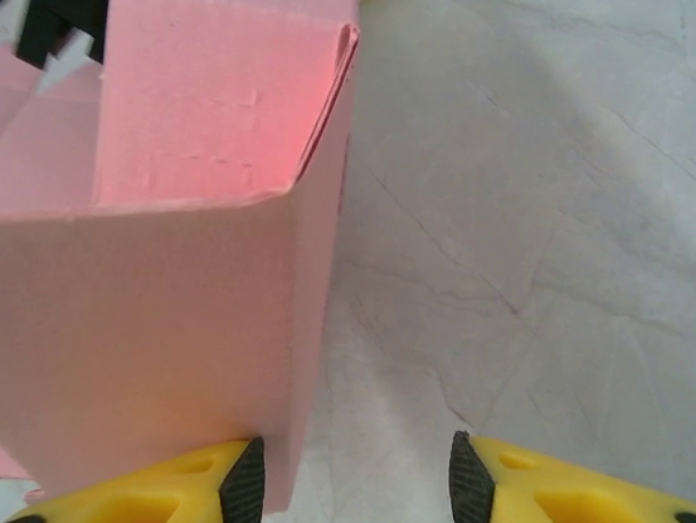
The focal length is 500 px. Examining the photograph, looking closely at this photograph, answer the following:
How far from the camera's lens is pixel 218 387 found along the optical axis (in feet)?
0.261

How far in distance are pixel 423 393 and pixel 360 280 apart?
64 millimetres

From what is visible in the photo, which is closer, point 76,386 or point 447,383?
point 76,386

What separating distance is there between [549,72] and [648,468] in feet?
0.691

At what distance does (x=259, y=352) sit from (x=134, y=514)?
29 mm

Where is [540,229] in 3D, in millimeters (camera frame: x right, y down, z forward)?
(94, -15, 241)

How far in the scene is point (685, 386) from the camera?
0.198 m

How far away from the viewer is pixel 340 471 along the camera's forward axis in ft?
0.684

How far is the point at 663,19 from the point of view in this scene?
0.285 meters

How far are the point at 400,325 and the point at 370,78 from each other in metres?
0.161

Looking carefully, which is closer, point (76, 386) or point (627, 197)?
point (76, 386)

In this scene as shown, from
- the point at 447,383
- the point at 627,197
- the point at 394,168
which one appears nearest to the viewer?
the point at 447,383

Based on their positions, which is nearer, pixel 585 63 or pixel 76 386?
pixel 76 386

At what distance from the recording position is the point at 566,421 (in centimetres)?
20.1

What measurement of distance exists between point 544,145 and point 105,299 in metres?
0.248

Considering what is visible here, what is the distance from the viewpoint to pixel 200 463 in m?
0.078

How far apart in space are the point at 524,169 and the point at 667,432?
13.8 centimetres

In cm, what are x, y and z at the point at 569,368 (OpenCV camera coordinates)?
(9.5, 4.6, 21.0)

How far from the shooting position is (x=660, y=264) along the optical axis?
22.3cm

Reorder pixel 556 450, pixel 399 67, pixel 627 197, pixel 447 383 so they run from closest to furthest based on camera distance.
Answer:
1. pixel 556 450
2. pixel 447 383
3. pixel 627 197
4. pixel 399 67

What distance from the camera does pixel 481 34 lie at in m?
0.306

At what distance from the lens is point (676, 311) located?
0.212 meters

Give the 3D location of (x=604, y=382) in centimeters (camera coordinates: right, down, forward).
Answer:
(10.8, 5.1, 20.5)
